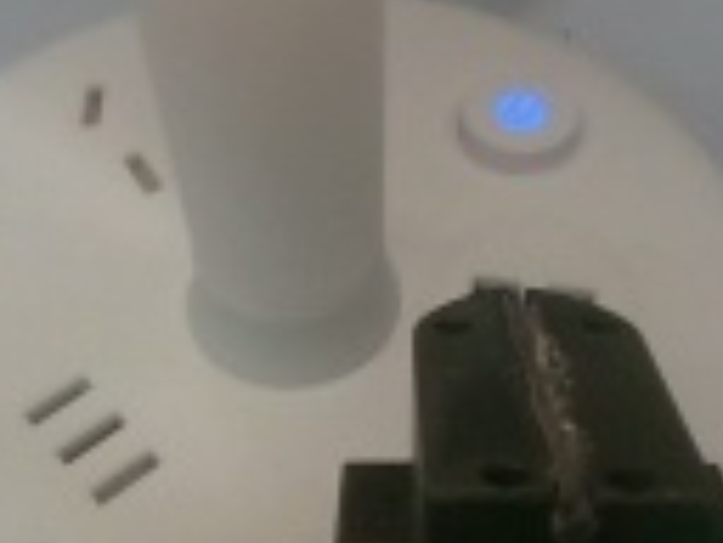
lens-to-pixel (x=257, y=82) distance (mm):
105
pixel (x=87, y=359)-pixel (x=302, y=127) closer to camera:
pixel (x=302, y=127)
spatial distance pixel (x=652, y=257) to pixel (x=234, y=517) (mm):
59
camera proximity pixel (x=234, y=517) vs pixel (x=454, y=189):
pixel (x=234, y=517)
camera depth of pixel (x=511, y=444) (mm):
83
